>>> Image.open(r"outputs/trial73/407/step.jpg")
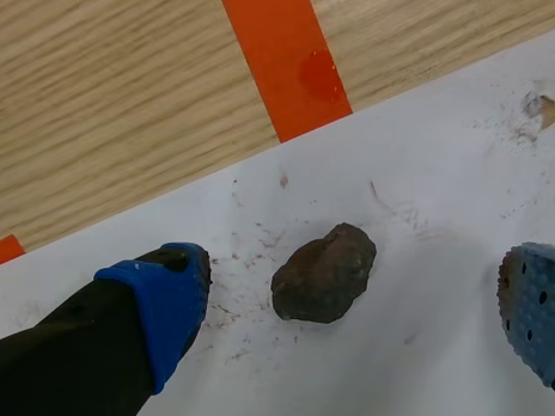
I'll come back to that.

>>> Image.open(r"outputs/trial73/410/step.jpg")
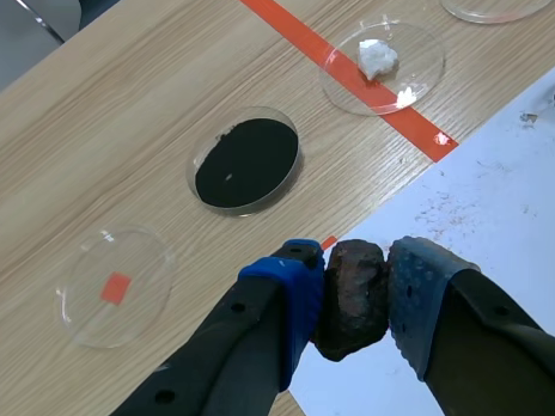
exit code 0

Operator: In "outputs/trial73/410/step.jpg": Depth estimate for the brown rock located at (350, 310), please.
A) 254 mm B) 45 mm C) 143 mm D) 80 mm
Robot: C
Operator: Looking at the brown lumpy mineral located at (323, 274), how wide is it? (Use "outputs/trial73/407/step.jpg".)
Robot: 19 mm
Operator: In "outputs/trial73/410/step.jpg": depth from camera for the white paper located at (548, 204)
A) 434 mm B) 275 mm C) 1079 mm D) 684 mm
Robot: B
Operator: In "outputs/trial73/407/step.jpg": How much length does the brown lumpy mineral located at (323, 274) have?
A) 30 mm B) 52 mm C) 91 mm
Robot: A
